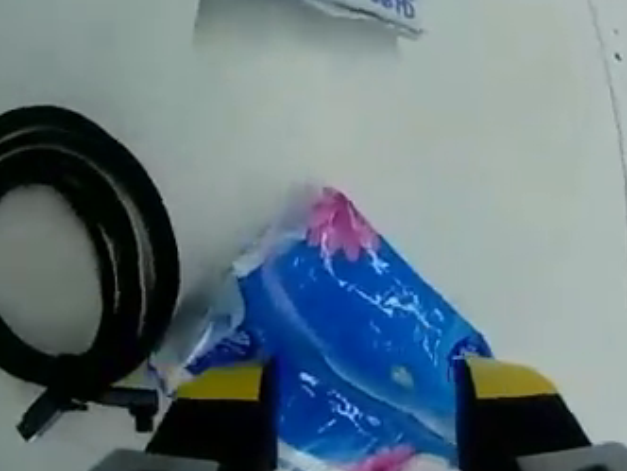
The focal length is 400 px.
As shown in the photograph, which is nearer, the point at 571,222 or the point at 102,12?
the point at 102,12

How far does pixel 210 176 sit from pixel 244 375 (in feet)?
0.272

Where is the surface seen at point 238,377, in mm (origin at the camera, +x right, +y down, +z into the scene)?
(-20, 38, 100)

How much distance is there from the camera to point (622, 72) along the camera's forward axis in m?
0.265

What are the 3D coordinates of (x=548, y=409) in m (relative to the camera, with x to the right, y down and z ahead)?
(0.052, 0.042, 0.074)

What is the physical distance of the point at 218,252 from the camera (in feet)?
0.507

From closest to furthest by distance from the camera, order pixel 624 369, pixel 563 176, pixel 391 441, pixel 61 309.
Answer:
pixel 61 309 < pixel 391 441 < pixel 563 176 < pixel 624 369

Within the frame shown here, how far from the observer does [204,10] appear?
15.4 cm

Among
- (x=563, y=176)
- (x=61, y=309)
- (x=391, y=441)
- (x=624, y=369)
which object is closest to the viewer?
(x=61, y=309)

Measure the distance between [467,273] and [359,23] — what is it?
0.454ft

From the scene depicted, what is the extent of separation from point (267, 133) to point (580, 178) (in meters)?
0.213

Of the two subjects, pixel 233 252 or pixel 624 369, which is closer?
pixel 233 252

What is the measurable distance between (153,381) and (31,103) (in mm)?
122

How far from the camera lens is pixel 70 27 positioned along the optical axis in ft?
0.439

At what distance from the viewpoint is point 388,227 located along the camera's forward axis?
0.178 m

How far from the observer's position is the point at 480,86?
0.660 feet

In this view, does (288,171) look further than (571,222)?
No

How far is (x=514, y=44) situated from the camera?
0.214 metres

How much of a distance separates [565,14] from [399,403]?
31.4 cm

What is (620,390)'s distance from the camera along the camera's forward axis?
24.6cm

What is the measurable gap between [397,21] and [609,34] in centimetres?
27.1

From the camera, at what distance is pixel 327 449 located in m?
0.153

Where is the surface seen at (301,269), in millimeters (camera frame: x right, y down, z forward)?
(-5, 13, 150)
